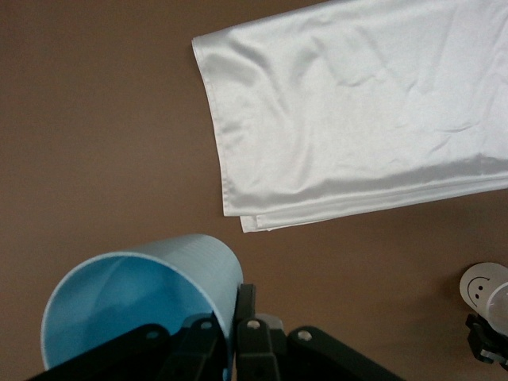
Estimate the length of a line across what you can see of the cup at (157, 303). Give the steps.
Real size ≈ 7.7 cm
Edge pixels: (50, 297), (234, 309)
Apparent size = √((234 − 50)² + (309 − 297)²) = 184 px
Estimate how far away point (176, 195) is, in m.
0.572
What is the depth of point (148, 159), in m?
0.569
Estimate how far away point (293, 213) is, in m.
0.546
